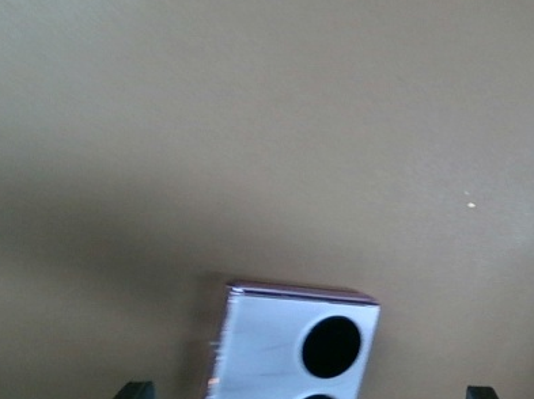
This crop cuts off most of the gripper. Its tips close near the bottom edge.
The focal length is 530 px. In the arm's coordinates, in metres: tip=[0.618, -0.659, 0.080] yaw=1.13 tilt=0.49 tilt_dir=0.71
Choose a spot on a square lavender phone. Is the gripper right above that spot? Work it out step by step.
Square lavender phone: at (294, 344)
Going straight down, the gripper lands at: (251, 307)
Error right in the picture ~ 0.018 m
Error up in the picture ~ -0.022 m
Picture right, in the arm's axes = (cos(yaw), sin(yaw)) = (cos(1.13), sin(1.13)) = (0.427, 0.904)
Picture up, in the arm's axes = (-sin(yaw), cos(yaw)) = (-0.904, 0.427)
Move = error right * picture right + error up * picture up = 0.018 * (0.427, 0.904) + (-0.022) * (-0.904, 0.427) = (0.028, 0.007) m
Goal = tip + move = (0.618, -0.659) + (0.028, 0.007) = (0.646, -0.652) m
Length of the move = sqrt(0.028**2 + 0.007**2) = 0.029 m
Lined up (within 0.02 m)? 0.029 >= 0.02, so no
